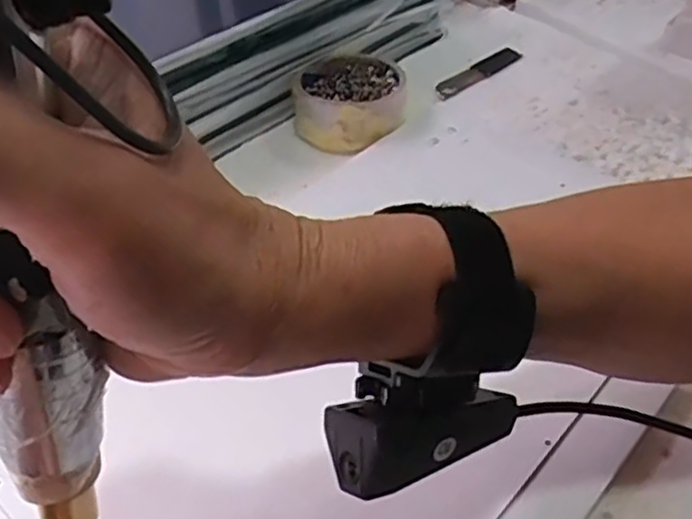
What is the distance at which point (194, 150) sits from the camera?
0.555ft

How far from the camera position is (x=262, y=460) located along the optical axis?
325 mm

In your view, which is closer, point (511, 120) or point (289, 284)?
point (289, 284)

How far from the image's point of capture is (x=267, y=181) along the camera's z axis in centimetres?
50.1

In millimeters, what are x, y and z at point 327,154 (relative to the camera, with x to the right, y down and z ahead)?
(-14, -79, 527)

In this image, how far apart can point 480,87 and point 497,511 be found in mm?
388

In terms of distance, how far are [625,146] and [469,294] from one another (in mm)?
379

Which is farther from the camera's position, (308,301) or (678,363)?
(678,363)

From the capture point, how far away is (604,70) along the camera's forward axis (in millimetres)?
620

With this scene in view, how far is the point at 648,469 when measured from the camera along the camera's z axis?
1.111ft

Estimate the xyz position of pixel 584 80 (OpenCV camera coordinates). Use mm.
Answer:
(210, -157, 611)

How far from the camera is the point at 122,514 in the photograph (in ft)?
1.022

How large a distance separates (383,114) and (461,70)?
5.37 inches

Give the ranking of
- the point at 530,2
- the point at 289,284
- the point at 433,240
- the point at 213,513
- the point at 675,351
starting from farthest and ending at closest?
1. the point at 530,2
2. the point at 213,513
3. the point at 675,351
4. the point at 433,240
5. the point at 289,284

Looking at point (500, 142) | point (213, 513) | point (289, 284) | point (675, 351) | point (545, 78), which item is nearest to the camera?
point (289, 284)

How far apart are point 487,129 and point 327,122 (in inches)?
4.90

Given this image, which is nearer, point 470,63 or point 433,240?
point 433,240

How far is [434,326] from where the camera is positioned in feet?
0.711

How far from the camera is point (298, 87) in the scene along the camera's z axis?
0.535m

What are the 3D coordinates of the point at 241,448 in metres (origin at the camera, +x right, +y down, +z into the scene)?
(-0.048, 0.088, 0.330)

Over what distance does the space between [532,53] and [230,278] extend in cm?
54.7

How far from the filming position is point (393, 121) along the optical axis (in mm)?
529

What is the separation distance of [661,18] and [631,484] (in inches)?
20.71
